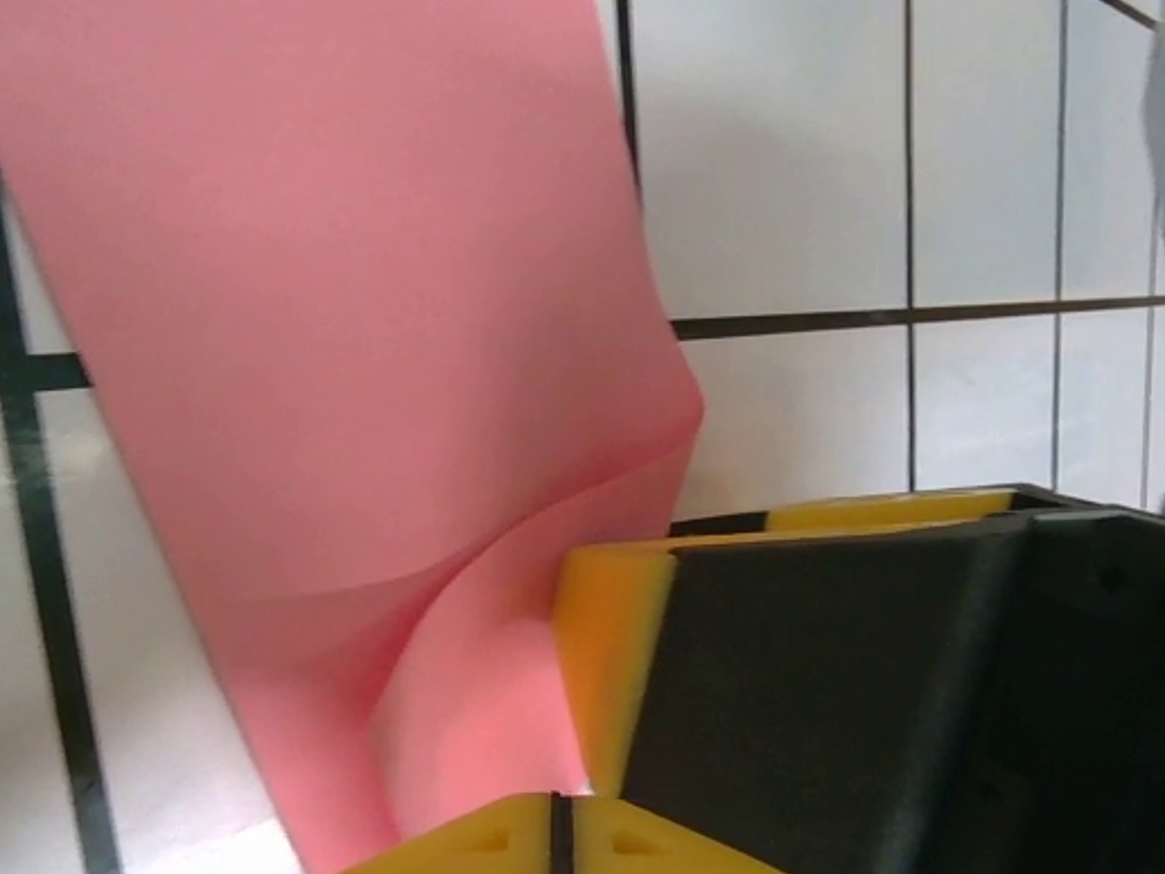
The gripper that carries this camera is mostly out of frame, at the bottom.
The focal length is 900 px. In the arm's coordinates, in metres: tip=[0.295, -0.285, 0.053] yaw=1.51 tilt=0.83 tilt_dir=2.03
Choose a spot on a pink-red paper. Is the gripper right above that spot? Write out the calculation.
Pink-red paper: at (323, 199)
Where the gripper would land: (344, 739)
Gap right in the picture ≈ -0.002 m
Gap up in the picture ≈ 0.074 m
Picture right, in the arm's axes = (cos(yaw), sin(yaw)) = (cos(1.51), sin(1.51)) = (0.061, 0.998)
Picture up, in the arm's axes = (-sin(yaw), cos(yaw)) = (-0.998, 0.061)
Move = gap right × picture right + gap up × picture up = -0.002 × (0.061, 0.998) + 0.074 × (-0.998, 0.061) = (-0.074, 0.003) m
New position = tip + move = (0.295, -0.285) + (-0.074, 0.003) = (0.221, -0.282) m
Length of the move = √((-0.074)² + 0.003²) = 0.074 m
Lined up (within 0.02 m)? 0.074 ≥ 0.02, so no
